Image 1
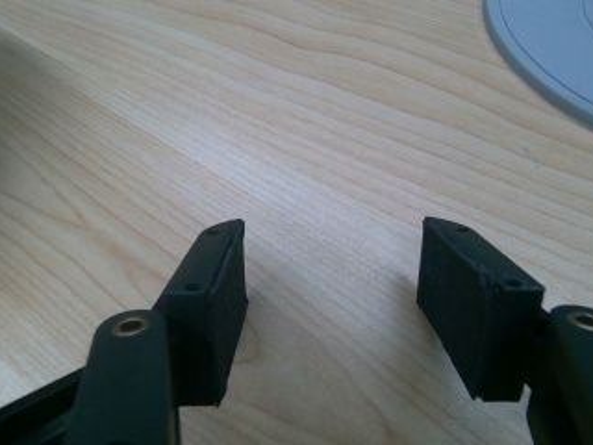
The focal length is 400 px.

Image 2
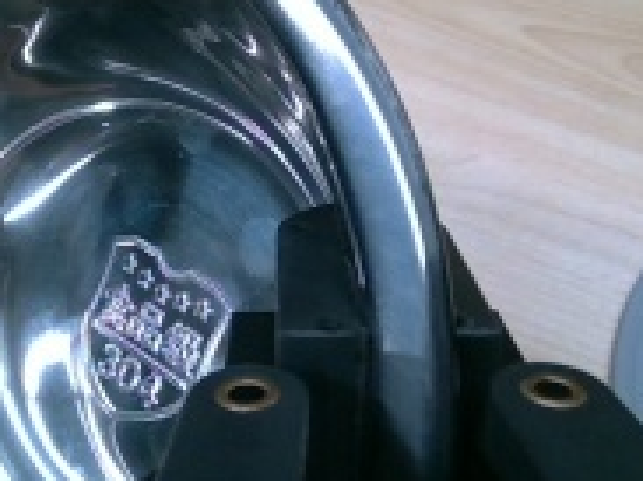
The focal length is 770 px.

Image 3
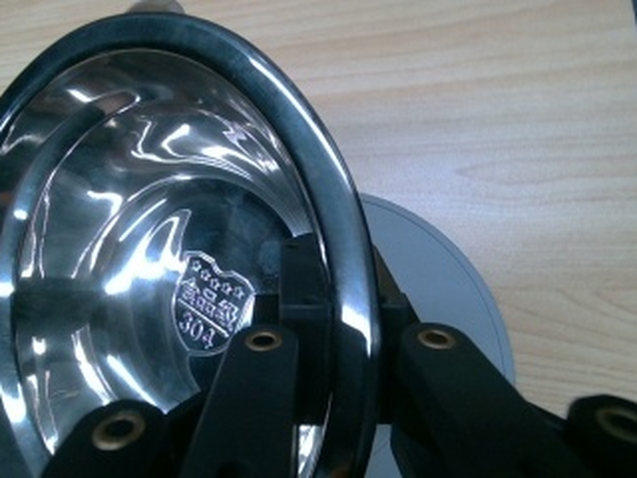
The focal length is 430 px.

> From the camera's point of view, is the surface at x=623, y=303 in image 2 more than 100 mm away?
yes
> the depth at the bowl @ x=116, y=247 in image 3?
Close to 155 mm.
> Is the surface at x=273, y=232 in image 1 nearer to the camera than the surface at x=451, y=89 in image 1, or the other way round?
The closer one is the surface at x=273, y=232 in image 1.
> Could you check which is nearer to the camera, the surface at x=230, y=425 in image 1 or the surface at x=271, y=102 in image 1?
That would be the surface at x=230, y=425 in image 1.
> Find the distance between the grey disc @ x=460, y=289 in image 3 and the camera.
181 mm, roughly.
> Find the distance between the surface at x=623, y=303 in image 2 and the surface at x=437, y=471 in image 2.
It comes to 196 mm.
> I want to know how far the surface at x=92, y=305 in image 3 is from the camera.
Roughly 155 mm from the viewpoint.
